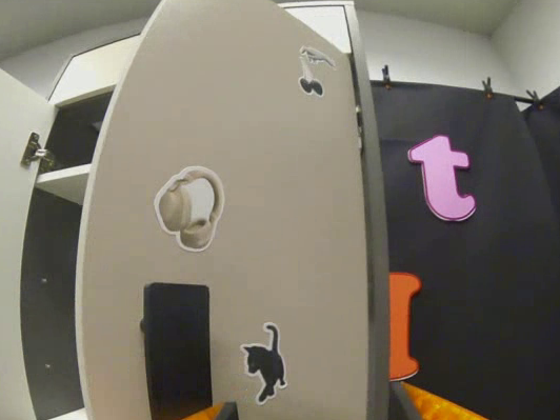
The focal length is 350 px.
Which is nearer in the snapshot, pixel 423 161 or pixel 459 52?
pixel 423 161

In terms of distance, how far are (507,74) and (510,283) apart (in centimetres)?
129.9

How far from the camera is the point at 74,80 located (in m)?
0.435

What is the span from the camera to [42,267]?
1.366ft

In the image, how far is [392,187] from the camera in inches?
33.24

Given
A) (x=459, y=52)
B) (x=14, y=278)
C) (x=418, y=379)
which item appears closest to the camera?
(x=14, y=278)

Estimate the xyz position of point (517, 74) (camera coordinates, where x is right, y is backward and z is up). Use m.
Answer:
(1.195, -1.297, 0.868)

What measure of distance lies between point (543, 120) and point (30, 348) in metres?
1.406

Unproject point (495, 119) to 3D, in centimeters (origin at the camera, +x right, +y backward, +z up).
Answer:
(65.8, -86.6, 35.0)

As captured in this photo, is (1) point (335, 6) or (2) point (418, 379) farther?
(2) point (418, 379)

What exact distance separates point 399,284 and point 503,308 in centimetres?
29.5

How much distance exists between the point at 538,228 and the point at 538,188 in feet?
0.444

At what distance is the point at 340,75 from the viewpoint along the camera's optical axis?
35.3cm

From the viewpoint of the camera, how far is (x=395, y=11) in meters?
1.503

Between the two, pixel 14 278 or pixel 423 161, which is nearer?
pixel 14 278

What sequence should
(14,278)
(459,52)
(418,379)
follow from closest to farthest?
(14,278), (418,379), (459,52)

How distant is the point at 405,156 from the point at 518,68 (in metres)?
1.196

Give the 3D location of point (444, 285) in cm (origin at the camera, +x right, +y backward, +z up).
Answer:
(40.8, -74.1, -20.3)

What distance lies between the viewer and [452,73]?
1337 millimetres

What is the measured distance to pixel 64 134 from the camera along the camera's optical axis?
461mm

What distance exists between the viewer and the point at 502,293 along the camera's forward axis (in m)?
0.694

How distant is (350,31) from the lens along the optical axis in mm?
391

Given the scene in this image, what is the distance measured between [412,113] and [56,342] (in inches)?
41.63
